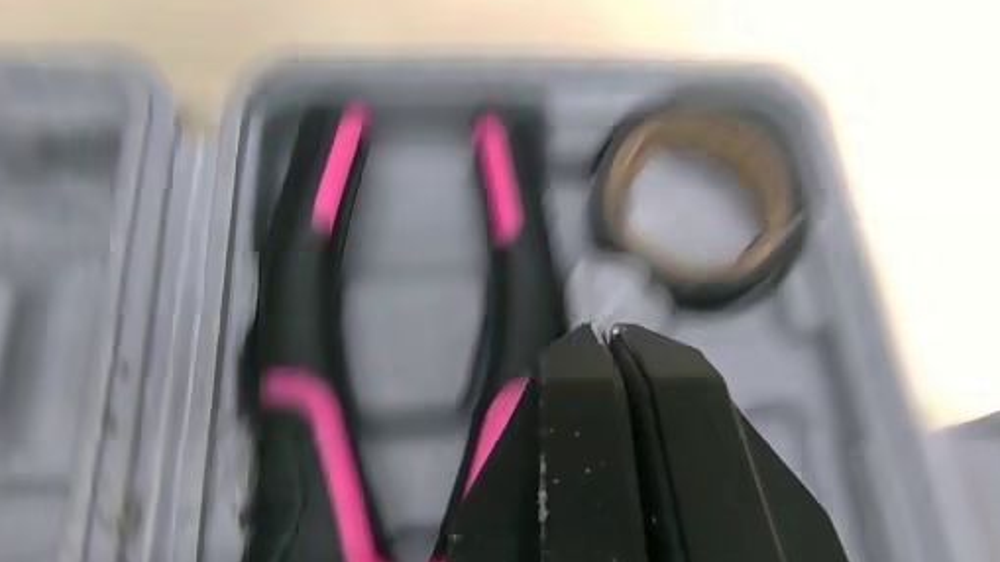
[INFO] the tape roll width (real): 4.3 cm
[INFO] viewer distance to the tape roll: 15.7 cm
